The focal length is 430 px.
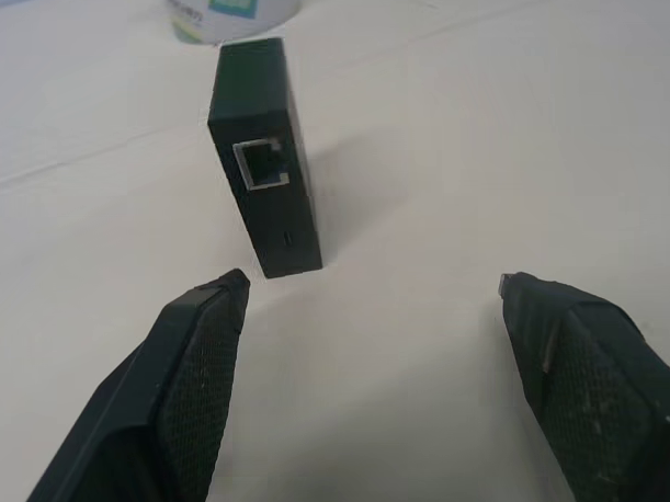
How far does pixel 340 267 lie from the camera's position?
13.0 centimetres

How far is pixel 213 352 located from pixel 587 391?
61mm

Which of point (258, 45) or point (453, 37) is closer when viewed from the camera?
point (258, 45)

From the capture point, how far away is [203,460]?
6.9 centimetres

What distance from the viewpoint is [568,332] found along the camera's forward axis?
7.1cm

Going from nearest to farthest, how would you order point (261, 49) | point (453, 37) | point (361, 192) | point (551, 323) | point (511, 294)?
point (551, 323), point (511, 294), point (261, 49), point (361, 192), point (453, 37)

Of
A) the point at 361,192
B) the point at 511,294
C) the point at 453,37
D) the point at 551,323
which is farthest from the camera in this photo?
the point at 453,37

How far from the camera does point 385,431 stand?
0.092 metres

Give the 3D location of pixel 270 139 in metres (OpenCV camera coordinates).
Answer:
(-0.015, -0.025, 0.098)

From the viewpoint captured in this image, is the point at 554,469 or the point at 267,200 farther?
the point at 267,200

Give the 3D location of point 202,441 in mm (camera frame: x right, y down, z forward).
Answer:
(-21, 31, 70)

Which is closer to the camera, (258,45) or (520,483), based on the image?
(520,483)

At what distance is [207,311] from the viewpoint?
3.04 inches

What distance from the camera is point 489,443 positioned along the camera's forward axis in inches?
3.39

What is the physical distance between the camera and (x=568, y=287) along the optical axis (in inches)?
3.29

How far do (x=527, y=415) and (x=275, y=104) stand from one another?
0.281 ft

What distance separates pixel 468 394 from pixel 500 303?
0.028 meters

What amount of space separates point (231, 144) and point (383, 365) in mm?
63

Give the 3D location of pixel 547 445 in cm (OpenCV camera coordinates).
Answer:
(4.2, 3.8, 8.4)

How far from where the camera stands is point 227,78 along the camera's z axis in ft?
0.359

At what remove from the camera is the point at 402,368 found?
103 millimetres

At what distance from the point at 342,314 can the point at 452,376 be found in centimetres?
3.3
